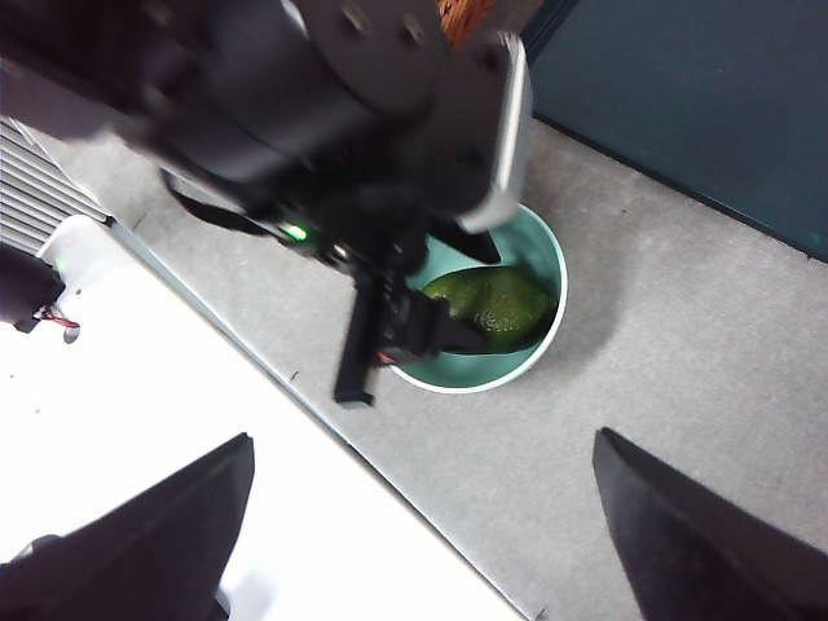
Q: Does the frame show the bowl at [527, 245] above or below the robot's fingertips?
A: above
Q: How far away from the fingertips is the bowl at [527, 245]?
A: about 0.251 metres
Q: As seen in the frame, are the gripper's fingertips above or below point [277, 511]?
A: above
